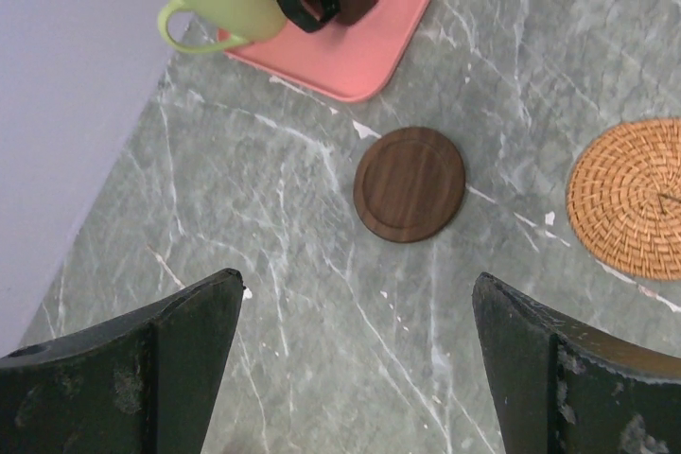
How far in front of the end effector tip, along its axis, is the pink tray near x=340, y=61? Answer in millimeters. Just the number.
261
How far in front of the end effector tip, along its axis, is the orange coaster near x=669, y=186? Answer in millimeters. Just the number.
89
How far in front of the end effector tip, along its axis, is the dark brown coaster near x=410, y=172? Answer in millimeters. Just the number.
149
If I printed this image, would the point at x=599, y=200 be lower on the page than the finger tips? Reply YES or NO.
NO
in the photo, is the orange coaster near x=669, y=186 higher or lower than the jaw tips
higher
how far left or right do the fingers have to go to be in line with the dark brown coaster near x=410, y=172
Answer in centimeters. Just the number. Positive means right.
+3.4
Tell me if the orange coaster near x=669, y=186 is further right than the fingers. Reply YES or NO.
YES
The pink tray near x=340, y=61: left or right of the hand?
left
